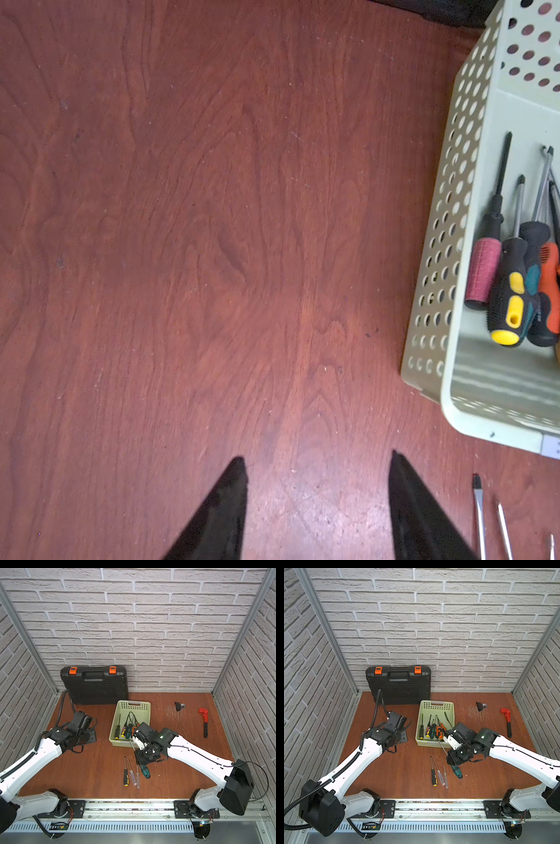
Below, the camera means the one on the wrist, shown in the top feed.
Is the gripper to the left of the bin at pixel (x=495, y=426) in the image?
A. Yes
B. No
A
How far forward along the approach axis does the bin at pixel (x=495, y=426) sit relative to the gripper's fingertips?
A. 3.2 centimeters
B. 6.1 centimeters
B
